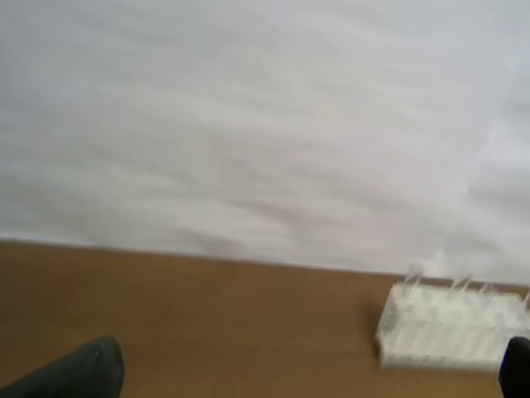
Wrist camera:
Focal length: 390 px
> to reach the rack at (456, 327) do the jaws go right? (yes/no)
Yes
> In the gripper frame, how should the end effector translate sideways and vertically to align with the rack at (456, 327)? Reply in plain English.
The sideways and vertical offset from the gripper's axis to the rack at (456, 327) is 15.8 cm right and 25.3 cm down.
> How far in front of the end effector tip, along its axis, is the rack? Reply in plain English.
Along the tool axis, the rack sits beyond the tool tip by 29.8 cm.
